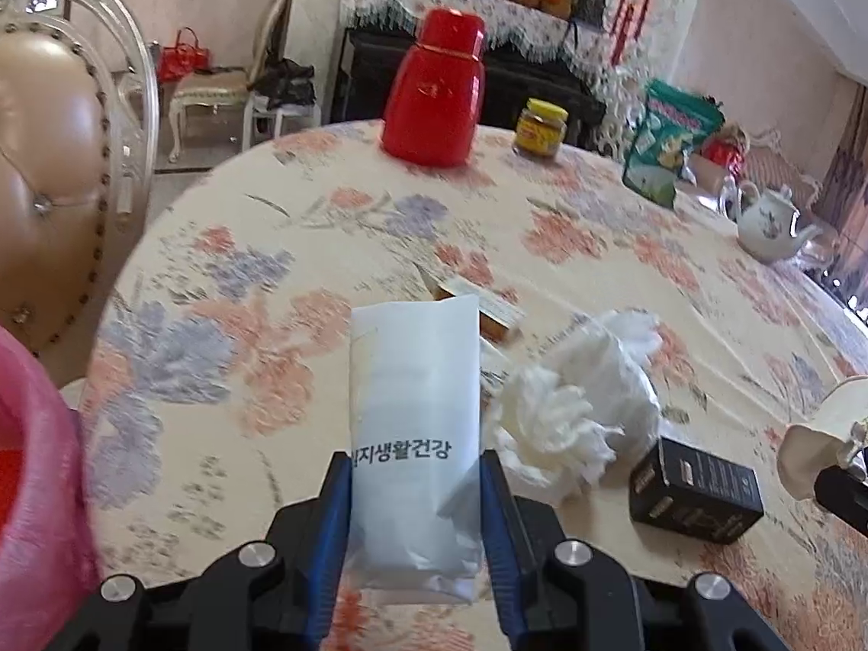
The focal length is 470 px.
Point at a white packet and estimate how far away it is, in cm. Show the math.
Pixel: (416, 356)
Edges: (353, 450), (479, 449)
Size in the image = √((479 - 353)² + (450 - 449)²) = 126 px
Physical size ≈ 3.2 cm
Depth = focal length × physical size / size in the image = 470 × 3.2 / 126 = 11.9 cm
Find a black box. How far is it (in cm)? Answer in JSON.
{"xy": [686, 491], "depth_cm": 22.6}
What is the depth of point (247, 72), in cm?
250.3
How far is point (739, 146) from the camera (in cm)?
301.6
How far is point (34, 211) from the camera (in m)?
0.35
